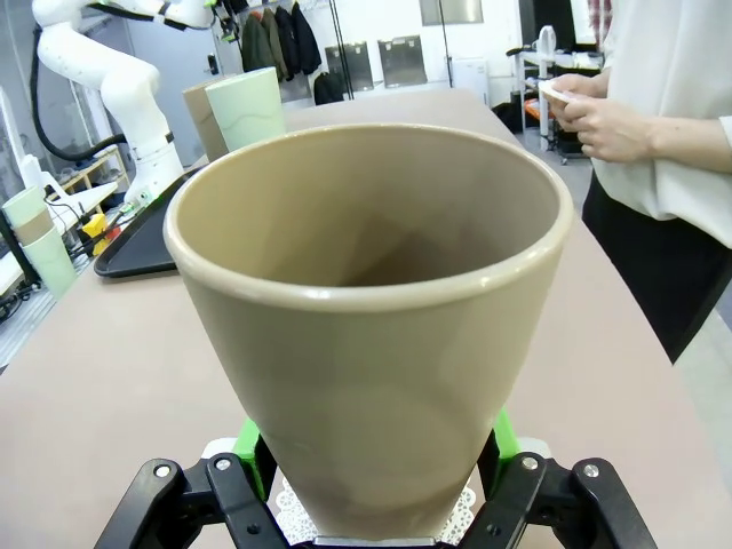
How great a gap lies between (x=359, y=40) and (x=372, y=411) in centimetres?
434.3

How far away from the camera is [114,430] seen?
24.1cm

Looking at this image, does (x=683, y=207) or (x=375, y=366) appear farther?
(x=683, y=207)

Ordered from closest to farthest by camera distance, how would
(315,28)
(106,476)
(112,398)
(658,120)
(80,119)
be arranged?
(106,476) < (112,398) < (658,120) < (80,119) < (315,28)

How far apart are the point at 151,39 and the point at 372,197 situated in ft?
15.32

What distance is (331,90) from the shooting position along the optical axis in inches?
146.81

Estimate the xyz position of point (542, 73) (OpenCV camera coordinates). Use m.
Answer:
(1.258, -1.545, 2.509)

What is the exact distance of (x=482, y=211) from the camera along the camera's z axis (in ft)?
0.34

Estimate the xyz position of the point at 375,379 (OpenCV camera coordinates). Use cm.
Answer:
(0.1, 1.4, 6.3)

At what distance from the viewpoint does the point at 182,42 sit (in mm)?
3336

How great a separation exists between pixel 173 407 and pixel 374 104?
82.3cm

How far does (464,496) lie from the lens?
17.5 cm

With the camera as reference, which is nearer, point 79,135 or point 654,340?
point 654,340

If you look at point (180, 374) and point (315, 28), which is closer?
point (180, 374)

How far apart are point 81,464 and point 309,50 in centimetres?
404.7

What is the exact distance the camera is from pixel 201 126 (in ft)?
1.79

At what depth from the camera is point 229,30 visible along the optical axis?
730 mm

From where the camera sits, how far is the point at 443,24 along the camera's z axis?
136.02 inches

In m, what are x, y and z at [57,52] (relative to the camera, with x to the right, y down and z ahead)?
(-0.717, -0.548, 0.643)

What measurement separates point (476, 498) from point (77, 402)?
301 millimetres

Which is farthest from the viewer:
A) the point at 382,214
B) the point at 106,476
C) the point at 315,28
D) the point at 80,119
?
the point at 315,28

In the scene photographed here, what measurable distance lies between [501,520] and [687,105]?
0.52m

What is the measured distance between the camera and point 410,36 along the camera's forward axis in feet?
11.72
